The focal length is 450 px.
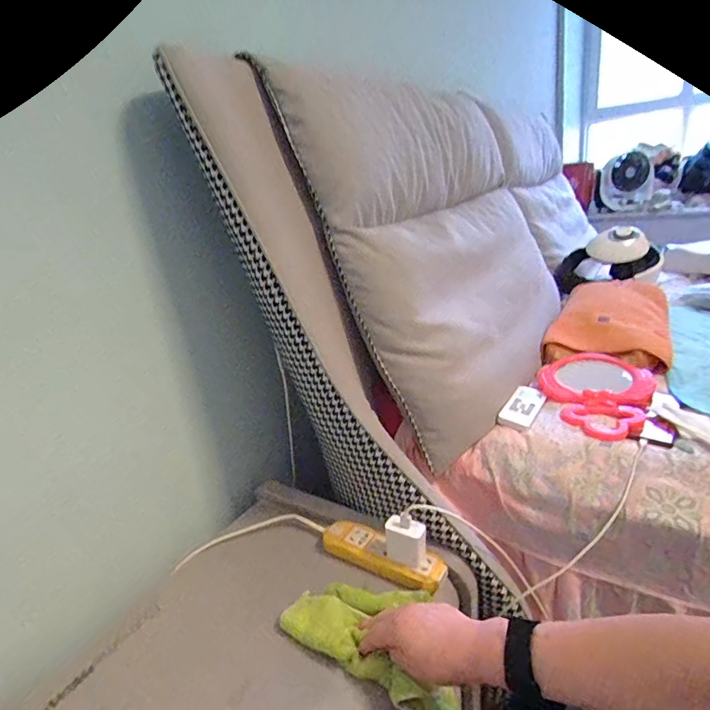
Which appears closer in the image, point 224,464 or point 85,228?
point 85,228

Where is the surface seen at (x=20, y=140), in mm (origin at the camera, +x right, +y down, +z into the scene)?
(-414, -265, 558)

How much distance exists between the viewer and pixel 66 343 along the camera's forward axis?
0.665 meters

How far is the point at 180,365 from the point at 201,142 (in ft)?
1.107

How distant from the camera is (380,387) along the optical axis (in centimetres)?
76.3

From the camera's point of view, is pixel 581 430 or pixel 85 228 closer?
pixel 85 228

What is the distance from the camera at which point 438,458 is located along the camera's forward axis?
0.740m

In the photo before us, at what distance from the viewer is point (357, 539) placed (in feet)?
2.138

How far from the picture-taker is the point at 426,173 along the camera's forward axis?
866mm

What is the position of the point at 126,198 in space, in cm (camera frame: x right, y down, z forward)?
(-31.2, -21.4, 61.6)

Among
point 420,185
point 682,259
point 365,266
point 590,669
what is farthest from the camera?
point 682,259

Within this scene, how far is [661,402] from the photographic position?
77.4 cm

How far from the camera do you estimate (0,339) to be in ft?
2.058

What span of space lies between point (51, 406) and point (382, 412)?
1.688ft

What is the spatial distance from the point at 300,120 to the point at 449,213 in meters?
0.431

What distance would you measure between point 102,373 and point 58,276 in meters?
0.154

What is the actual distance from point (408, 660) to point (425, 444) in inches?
12.97

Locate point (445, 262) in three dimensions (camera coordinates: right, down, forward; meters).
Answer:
(0.171, -0.175, 0.857)

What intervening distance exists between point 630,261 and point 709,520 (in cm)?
102.9

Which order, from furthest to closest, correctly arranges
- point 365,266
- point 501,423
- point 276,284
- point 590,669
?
1. point 501,423
2. point 365,266
3. point 276,284
4. point 590,669

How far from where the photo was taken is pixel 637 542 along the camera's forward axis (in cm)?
62.9

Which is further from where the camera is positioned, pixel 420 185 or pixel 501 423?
pixel 420 185

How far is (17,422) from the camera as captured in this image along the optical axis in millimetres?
662
